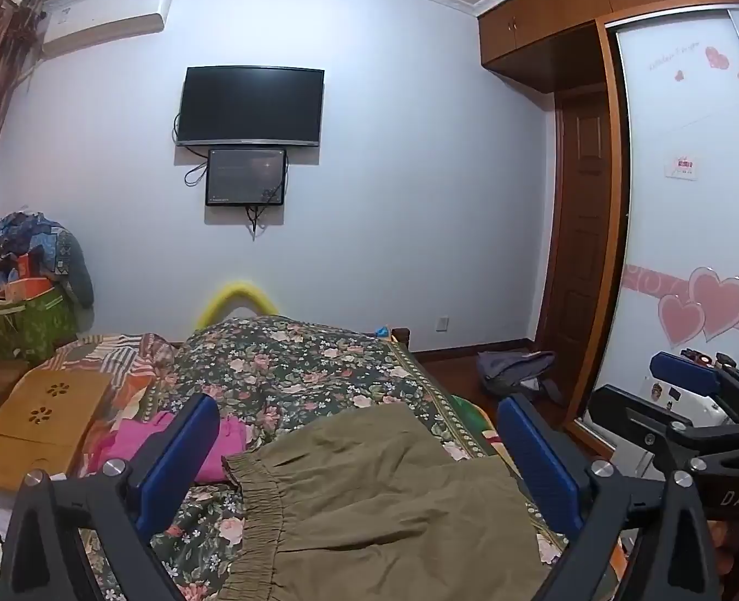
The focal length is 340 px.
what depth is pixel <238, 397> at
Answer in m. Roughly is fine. 0.7
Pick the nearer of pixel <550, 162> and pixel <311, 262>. pixel <311, 262>
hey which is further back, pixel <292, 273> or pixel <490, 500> pixel <292, 273>
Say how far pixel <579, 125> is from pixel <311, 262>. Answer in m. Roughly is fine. 2.1
